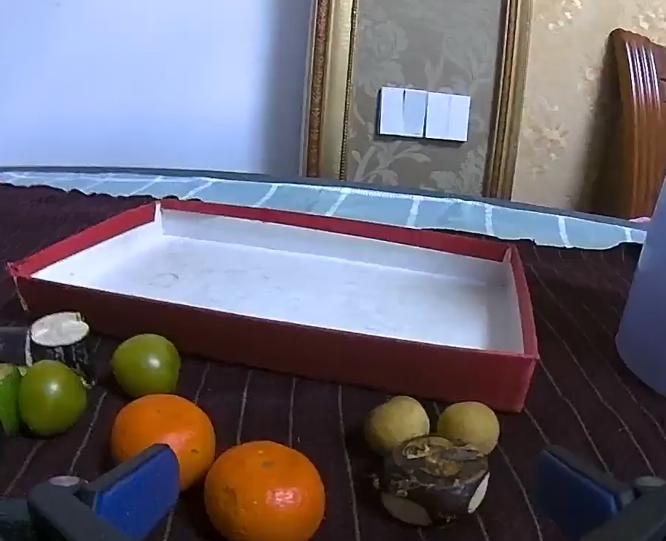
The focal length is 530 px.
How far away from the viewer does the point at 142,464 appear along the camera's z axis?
0.114m

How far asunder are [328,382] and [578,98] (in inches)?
40.84

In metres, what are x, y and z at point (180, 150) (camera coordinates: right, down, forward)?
(-0.313, -0.249, 1.066)

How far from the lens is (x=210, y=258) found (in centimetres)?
43.8

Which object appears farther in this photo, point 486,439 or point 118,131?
point 118,131

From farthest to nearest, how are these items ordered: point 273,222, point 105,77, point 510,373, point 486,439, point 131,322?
point 105,77
point 273,222
point 131,322
point 510,373
point 486,439

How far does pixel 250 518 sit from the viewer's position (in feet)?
0.543

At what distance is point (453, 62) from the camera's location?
3.157 feet

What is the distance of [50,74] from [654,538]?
120.9 cm

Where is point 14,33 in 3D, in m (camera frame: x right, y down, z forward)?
(-0.681, -0.521, 0.935)

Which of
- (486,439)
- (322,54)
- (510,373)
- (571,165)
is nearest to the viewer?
(486,439)

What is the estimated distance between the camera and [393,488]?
189 mm

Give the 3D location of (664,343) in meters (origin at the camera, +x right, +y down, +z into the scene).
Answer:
(0.201, 0.041, 0.282)

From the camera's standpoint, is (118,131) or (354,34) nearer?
(354,34)

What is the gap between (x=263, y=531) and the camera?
16.5 centimetres

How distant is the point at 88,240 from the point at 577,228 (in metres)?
0.536

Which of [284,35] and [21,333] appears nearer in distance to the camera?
[21,333]

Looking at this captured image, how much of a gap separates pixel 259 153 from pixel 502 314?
0.813m

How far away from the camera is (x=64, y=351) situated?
248 mm

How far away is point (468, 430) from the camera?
0.215 m

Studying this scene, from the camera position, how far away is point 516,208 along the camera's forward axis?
66.8 cm

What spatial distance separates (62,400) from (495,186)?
96.6 cm

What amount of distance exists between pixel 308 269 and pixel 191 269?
92 mm
